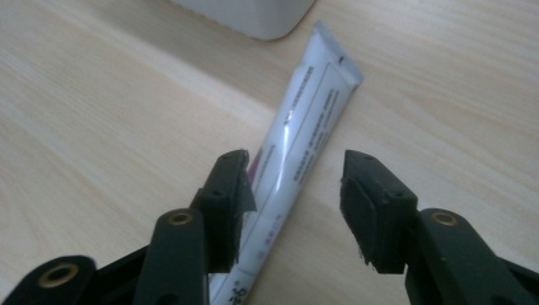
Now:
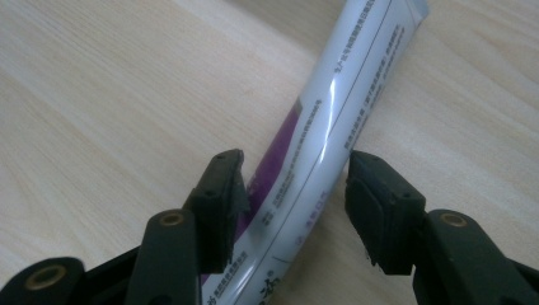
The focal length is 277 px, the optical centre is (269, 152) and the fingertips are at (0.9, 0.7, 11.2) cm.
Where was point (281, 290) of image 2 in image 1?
out of view
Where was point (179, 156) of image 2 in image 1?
[169, 197]
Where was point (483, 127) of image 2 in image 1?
[413, 161]
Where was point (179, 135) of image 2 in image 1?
[170, 179]
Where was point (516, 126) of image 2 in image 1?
[438, 159]
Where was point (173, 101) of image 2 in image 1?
[165, 152]
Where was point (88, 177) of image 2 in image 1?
[92, 218]
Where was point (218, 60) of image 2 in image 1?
[202, 119]
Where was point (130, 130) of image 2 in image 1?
[129, 177]
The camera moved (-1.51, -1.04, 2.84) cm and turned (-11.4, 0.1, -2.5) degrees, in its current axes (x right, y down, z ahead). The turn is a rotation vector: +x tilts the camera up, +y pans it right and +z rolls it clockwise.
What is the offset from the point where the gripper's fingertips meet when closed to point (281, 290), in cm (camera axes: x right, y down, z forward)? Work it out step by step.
Match in image 1: out of view, so can't triangulate
Depth by eye ~ 12.0 cm
Right of the camera = (x - centre x) * depth / focal length = (281 - 269) * 12.0 / 277 = 0.5 cm
Down from the camera = (y - centre y) * depth / focal length = (290 - 152) * 12.0 / 277 = 6.0 cm
From the fingertips = (right, down, depth) - fingertips = (0.5, 6.0, 12.0) - (0.9, 0.7, 11.2) = (-0.4, 5.3, 0.8) cm
Is that point where the fingertips would close? no
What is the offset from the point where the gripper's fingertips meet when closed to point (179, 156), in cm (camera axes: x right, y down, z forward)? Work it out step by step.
Match in image 1: (169, 197)
Lens distortion: small
With the camera's turn undone = (169, 197) rotated by (11.4, -0.1, 2.5) degrees = (169, 137)
Shift in y = 137 - 156 = -19 px
Pixels from centre = 137 - 152 = -15 px
Depth = (focal length * move down - pixels from centre * move ahead) / shift = (277 * (-1.04) - (-15) * 2.84) / (-19) = (-288.08 - (-42.6)) / (-19) = -245.48 / (-19) = 12.9 cm
Right of the camera = (x - centre x) * depth / focal length = (179 - 269) * 12.9 / 277 = -4.2 cm
Down from the camera = (y - centre y) * depth / focal length = (156 - 152) * 12.9 / 277 = 0.2 cm
From the fingertips = (right, down, depth) - fingertips = (-4.2, 0.2, 12.9) - (0.9, 0.7, 11.2) = (-5.1, -0.5, 1.7) cm
Is that point where the fingertips would close? no
